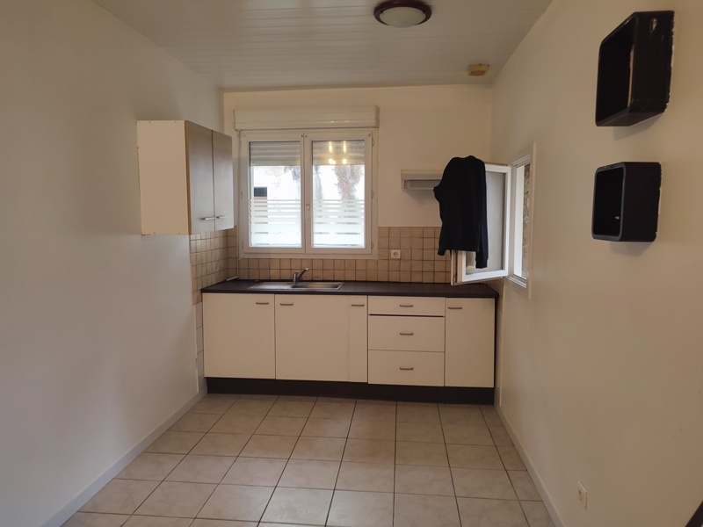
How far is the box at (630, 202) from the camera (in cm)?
154.7
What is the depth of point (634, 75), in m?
1.481
